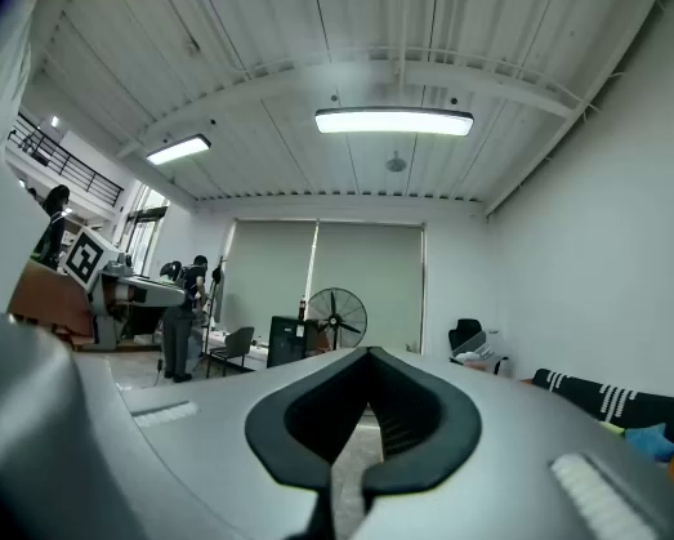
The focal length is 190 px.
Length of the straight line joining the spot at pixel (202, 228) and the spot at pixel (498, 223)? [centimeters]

537

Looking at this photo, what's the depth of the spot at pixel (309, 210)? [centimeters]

315

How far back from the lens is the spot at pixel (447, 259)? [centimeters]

246

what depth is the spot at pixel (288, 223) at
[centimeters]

340

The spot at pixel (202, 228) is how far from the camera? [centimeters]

374

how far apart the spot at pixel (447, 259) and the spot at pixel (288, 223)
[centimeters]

269

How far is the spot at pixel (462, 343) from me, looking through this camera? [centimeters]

209

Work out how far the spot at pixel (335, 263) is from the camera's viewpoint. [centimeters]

302

